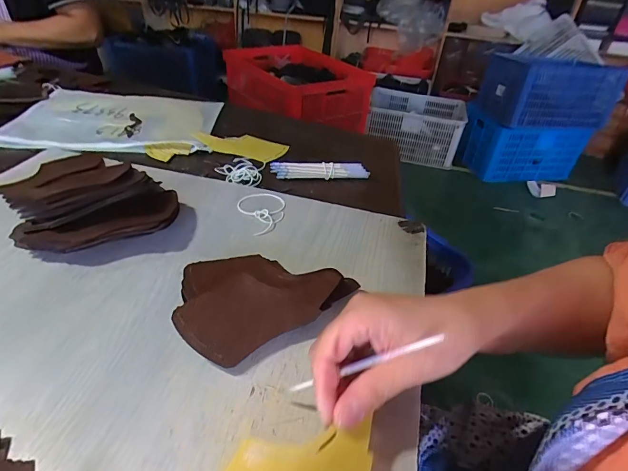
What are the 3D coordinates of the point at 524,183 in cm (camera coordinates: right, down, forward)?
(131.4, -32.5, 233.0)

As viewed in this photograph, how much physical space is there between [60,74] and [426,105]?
2.261 metres

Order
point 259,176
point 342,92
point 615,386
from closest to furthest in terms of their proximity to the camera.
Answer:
point 615,386 → point 259,176 → point 342,92

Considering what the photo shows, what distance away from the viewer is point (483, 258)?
1.817 m

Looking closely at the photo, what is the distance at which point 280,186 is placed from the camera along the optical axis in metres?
0.535

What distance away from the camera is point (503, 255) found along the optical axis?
1.832 metres

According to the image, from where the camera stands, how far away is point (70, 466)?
238mm

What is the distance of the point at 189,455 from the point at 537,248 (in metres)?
1.999

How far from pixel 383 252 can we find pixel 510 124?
6.706 ft

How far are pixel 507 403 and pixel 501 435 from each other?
24.3cm

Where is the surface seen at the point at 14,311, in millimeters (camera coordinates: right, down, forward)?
(-266, 67, 332)

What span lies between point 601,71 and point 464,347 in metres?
2.584

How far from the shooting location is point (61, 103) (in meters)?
0.718

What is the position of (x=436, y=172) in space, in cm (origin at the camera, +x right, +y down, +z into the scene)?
(79.2, -40.9, 242.1)

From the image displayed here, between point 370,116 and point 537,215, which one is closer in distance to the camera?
point 537,215

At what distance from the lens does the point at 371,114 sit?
8.039 feet

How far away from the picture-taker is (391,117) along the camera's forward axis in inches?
96.88

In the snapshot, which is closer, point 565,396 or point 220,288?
point 220,288

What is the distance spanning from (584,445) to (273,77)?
2.253 m

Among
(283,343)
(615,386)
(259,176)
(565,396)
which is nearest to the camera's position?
(615,386)

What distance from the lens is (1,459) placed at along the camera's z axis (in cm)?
22.9

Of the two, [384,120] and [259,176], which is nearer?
[259,176]

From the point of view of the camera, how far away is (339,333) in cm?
24.2
